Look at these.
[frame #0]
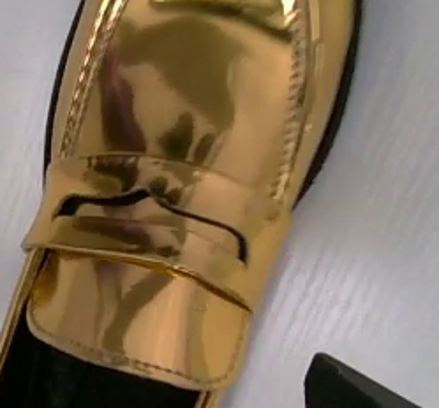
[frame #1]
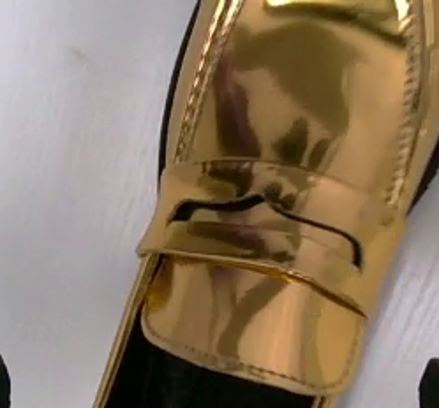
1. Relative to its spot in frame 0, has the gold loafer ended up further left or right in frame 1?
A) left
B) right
B) right
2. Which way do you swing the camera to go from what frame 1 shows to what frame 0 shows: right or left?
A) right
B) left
A) right
